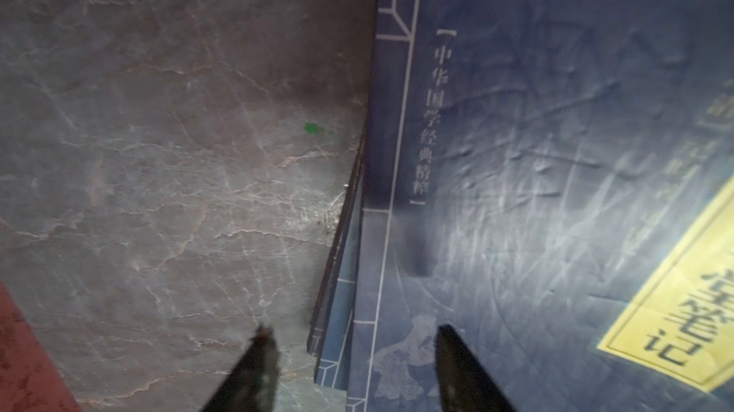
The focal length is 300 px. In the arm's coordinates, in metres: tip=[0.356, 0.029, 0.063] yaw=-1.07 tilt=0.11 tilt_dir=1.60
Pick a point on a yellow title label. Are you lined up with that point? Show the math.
Yellow title label: at (705, 319)
Going straight down, the gripper lands at: (360, 309)
Offset right in the image ~ 0.099 m
Offset up in the image ~ 0.013 m, ignoring height (the point only appears below the landing spot because of the viewpoint)
Image right, in the arm's axes = (cos(yaw), sin(yaw)) = (cos(-1.07), sin(-1.07)) = (0.480, -0.877)
Image up, in the arm's axes = (-sin(yaw), cos(yaw)) = (0.877, 0.480)
Move = offset right * image right + offset up * image up = 0.099 * (0.480, -0.877) + 0.013 * (0.877, 0.480) = (0.059, -0.081) m
Goal = tip + move = (0.356, 0.029) + (0.059, -0.081) = (0.415, -0.052) m
Length of the move = sqrt(0.059**2 + (-0.081)**2) = 0.100 m
Lined up (within 0.02 m)? 0.100 >= 0.02, so no
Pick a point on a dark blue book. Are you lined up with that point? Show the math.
Dark blue book: at (576, 218)
Going straight down, the gripper lands at: (360, 309)
Offset right in the image ~ 0.062 m
Offset up in the image ~ 0.038 m
Image right, in the arm's axes = (cos(yaw), sin(yaw)) = (cos(-1.07), sin(-1.07)) = (0.480, -0.877)
Image up, in the arm's axes = (-sin(yaw), cos(yaw)) = (0.877, 0.480)
Move = offset right * image right + offset up * image up = 0.062 * (0.480, -0.877) + 0.038 * (0.877, 0.480) = (0.063, -0.036) m
Goal = tip + move = (0.356, 0.029) + (0.063, -0.036) = (0.419, -0.007) m
Length of the move = sqrt(0.063**2 + (-0.036)**2) = 0.073 m
Lined up (within 0.02 m)? 0.073 >= 0.02, so no
